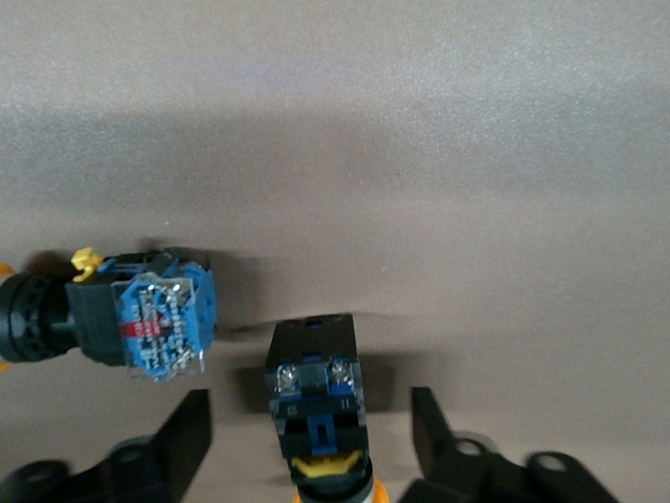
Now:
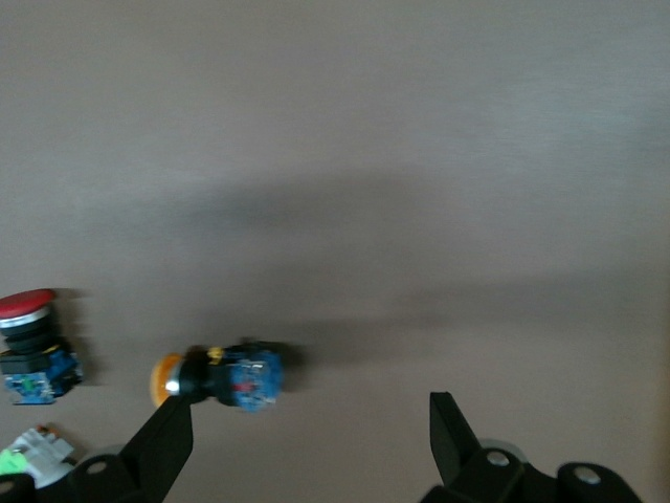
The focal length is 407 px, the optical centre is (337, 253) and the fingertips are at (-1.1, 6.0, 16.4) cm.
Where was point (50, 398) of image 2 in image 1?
out of view
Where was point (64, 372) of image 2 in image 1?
out of view
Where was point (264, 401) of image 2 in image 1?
[182, 357]
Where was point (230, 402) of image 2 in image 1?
[115, 359]
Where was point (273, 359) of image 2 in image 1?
[203, 279]
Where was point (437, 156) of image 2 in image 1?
out of view
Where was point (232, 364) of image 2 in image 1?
[125, 282]
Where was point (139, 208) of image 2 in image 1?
out of view
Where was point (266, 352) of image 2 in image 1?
[191, 265]
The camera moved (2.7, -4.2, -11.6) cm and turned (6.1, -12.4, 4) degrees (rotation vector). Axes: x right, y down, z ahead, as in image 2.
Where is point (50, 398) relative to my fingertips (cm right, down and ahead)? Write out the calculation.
Same point in image 1: out of view, so can't triangulate
Estimated depth ≈ 27.8 cm
Right of the camera ≈ -19.9 cm
Down from the camera ≈ 10.1 cm
Offset = (right, down, depth) − fingertips = (-19.9, 10.1, 27.8) − (-1.1, 6.0, 16.4) = (-18.8, 4.1, 11.4) cm
Would closing now pinch that exact spot? no
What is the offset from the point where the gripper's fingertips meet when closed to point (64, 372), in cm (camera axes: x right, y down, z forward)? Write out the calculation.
Same point in image 1: out of view, so can't triangulate
Estimated depth ≈ 28.9 cm
Right of the camera ≈ -19.7 cm
Down from the camera ≈ 8.6 cm
Offset = (right, down, depth) − fingertips = (-19.7, 8.6, 28.9) − (-1.1, 6.0, 16.4) = (-18.6, 2.6, 12.5) cm
Would closing now pinch that exact spot? no
